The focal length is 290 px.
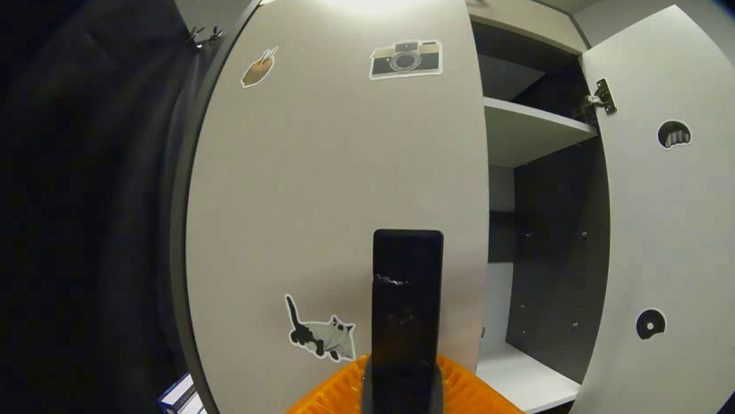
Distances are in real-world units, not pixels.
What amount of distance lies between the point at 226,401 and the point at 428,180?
0.803ft

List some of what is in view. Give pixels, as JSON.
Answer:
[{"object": "white shelf", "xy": [534, 133]}]

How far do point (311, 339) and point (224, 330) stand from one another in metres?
0.068

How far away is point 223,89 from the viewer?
197 millimetres

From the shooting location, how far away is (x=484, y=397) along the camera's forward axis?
0.081m

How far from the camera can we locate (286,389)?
0.157 meters

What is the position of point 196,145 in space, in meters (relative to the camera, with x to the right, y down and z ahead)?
(-0.134, -0.057, 0.191)

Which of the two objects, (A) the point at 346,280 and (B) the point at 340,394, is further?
(A) the point at 346,280

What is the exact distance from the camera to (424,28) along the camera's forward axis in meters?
0.169

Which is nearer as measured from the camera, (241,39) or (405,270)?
(405,270)

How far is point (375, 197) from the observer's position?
0.527ft

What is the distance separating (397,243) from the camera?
0.115 metres

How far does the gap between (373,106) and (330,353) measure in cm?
17.5

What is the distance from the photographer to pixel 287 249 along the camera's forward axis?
16.5 cm

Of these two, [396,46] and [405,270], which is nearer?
[405,270]

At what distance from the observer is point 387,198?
0.523ft

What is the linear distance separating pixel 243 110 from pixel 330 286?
0.155m

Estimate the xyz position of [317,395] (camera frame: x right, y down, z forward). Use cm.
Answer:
(-2.3, 8.5, 9.1)
